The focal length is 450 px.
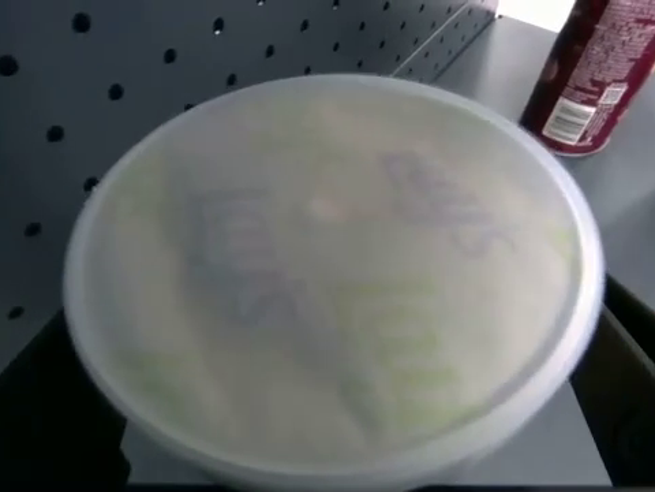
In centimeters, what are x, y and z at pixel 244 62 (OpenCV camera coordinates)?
(-3.8, -8.4, 20.5)

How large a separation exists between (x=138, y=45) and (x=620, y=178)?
33.2 centimetres

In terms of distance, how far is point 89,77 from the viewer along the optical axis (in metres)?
0.15

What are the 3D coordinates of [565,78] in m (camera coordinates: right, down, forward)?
(0.156, -0.109, 0.299)

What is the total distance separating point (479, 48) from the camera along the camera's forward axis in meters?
0.43

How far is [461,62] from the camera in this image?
42.0 centimetres

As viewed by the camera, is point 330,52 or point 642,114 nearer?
point 330,52

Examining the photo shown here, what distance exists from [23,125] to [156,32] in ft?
0.19

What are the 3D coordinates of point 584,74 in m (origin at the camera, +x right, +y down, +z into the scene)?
(0.163, -0.109, 0.291)

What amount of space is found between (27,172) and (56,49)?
4.1 centimetres

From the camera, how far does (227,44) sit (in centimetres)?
19.2

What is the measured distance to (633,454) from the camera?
8.0 cm

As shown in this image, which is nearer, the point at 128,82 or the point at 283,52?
the point at 128,82

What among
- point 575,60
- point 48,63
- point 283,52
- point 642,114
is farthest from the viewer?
point 642,114

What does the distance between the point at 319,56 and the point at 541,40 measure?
0.29m

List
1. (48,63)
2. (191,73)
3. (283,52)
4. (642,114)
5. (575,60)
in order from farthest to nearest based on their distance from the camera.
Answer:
(642,114) → (575,60) → (283,52) → (191,73) → (48,63)

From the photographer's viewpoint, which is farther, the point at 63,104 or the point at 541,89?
the point at 541,89

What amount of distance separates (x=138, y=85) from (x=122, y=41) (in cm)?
1.7

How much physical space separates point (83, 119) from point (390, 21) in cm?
22.1

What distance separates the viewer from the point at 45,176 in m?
0.15

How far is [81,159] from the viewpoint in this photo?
160 mm

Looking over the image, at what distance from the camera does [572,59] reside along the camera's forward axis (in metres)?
0.29

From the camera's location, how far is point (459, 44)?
41.9 cm
